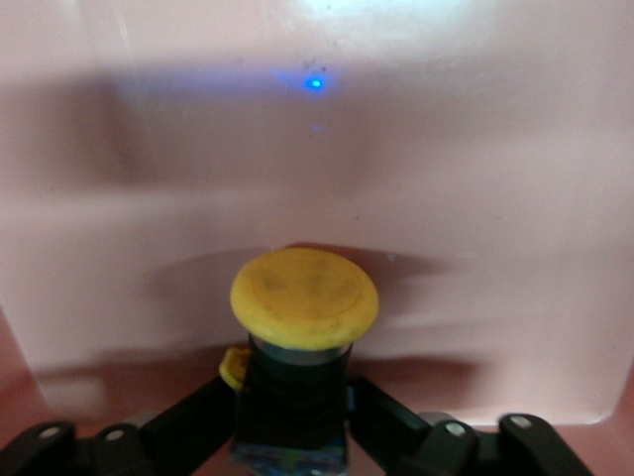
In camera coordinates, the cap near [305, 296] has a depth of 0.11 meters.
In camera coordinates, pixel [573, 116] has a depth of 0.10 meters.
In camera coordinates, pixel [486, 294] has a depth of 0.13 meters.
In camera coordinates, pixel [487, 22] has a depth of 0.09 meters.
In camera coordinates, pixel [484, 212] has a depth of 0.11 meters.
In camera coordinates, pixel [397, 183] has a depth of 0.11 meters.
